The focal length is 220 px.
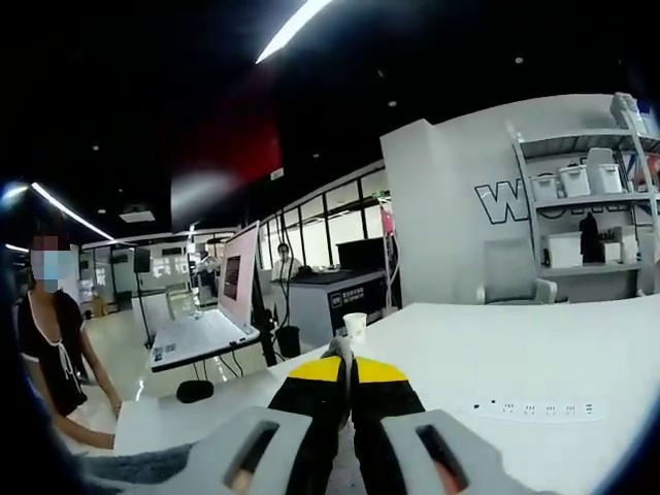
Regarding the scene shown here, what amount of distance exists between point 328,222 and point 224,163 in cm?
419.0

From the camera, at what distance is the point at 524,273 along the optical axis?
48.79 inches

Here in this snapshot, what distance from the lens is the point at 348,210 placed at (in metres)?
4.144

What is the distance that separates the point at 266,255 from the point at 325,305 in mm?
3765

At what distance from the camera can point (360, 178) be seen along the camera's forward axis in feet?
12.594

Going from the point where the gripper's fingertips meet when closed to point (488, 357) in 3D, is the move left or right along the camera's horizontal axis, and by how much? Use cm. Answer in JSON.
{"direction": "right", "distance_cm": 33.1}

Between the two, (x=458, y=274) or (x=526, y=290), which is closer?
(x=526, y=290)

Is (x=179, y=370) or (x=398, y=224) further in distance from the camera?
(x=398, y=224)

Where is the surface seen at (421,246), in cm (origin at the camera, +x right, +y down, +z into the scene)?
(90.9, -12.8, 241.9)

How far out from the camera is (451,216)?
2.168 metres

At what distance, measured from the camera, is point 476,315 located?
67.2 cm

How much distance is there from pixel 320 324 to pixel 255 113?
6.929 ft

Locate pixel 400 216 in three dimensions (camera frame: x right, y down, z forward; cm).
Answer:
(70.2, -51.4, 256.5)

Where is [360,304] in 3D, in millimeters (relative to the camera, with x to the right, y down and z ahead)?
(192, 524, 2392)

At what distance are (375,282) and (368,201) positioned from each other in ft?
5.709

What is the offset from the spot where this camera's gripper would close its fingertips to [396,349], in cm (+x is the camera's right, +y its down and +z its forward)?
(13.7, 19.8, 42.7)

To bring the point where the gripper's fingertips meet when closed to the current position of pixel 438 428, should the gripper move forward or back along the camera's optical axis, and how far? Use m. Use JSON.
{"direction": "back", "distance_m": 0.081}

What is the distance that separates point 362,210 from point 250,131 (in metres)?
3.623

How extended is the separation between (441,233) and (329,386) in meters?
2.452

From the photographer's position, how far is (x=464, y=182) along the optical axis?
7.024ft

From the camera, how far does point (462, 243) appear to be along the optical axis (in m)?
2.221

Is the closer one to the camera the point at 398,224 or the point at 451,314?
the point at 451,314

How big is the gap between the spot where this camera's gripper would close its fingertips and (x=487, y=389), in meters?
0.356

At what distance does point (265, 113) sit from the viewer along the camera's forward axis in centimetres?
33.6

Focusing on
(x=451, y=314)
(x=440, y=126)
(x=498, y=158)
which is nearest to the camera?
(x=451, y=314)

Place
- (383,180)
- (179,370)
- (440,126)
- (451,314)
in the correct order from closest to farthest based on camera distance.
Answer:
(451,314) < (179,370) < (440,126) < (383,180)

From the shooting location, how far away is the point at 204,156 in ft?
1.483
